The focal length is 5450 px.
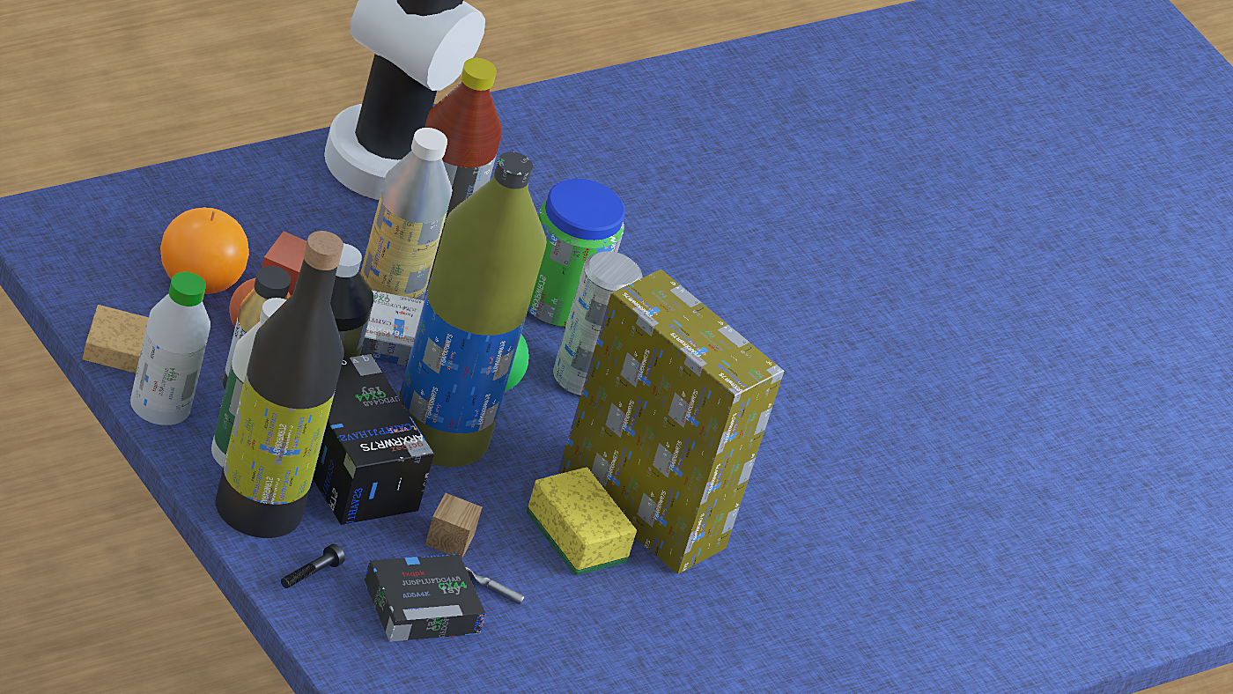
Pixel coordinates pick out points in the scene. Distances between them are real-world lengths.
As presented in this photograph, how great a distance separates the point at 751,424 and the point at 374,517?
33.5cm

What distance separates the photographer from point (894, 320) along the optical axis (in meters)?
5.055

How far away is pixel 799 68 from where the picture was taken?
5.315 meters

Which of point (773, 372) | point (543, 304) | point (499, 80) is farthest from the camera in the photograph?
point (499, 80)

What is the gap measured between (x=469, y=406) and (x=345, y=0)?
1.594m

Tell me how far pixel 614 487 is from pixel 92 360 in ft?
1.539

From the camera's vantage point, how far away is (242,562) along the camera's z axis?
4.611 meters

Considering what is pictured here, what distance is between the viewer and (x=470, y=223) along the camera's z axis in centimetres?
461.3

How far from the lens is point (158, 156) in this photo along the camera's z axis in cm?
594.9

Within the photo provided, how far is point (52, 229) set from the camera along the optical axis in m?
4.880

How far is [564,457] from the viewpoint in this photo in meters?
4.775

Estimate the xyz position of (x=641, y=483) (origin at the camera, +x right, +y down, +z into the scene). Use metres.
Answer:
(0.022, 0.118, 4.714)

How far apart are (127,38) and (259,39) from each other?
154 mm

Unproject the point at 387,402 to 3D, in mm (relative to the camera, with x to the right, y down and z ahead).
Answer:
(-197, 48, 4700)

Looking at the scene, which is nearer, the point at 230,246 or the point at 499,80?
the point at 230,246

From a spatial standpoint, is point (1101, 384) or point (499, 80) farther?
point (499, 80)

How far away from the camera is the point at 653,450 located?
4.687m
